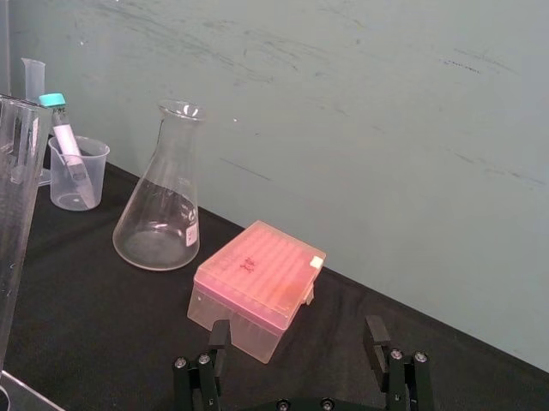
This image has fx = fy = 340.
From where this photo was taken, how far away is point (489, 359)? Approximately 373mm.
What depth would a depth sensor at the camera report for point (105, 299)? Approximately 280mm.
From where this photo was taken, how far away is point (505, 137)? Approximately 534mm.
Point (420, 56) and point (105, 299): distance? Approximately 557mm.
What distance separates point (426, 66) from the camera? Approximately 540mm.
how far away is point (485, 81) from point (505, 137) Approximately 94mm.
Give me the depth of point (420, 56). Approximately 539mm.
